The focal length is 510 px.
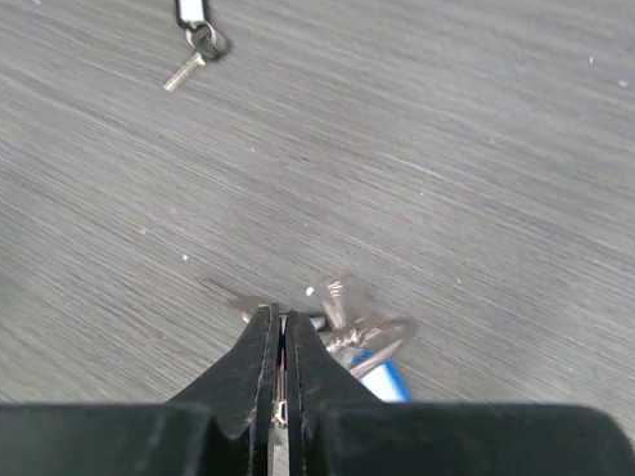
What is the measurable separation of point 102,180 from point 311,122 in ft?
0.468

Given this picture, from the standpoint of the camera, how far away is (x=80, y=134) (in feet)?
1.108

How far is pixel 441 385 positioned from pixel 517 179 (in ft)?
0.391

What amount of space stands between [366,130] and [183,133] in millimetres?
118

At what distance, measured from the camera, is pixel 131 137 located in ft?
1.083

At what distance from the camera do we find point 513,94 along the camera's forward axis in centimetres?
29.5

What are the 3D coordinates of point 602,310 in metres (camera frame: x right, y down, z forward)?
(0.144, 0.037, 0.260)

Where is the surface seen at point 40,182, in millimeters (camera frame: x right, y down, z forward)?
(-189, -38, 334)

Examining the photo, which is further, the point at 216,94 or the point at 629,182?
the point at 216,94

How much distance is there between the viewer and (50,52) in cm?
35.9

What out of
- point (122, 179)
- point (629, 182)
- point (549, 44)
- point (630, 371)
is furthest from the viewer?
point (122, 179)

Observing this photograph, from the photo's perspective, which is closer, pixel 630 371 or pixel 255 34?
pixel 630 371

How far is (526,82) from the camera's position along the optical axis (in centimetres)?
29.5

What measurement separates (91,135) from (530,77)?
0.277 metres

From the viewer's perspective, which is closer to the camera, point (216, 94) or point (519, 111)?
point (519, 111)

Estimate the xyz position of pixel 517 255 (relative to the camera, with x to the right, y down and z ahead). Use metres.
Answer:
(0.106, 0.010, 0.273)

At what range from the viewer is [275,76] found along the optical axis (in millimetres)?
323

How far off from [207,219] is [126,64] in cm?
13.1

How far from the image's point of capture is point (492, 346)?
263 millimetres

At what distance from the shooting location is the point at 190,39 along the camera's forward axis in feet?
1.104

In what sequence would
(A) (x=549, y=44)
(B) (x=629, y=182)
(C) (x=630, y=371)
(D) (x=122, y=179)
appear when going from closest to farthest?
(C) (x=630, y=371)
(B) (x=629, y=182)
(A) (x=549, y=44)
(D) (x=122, y=179)

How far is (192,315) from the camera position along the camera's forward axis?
0.294 metres

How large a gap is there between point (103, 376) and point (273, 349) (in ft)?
0.735
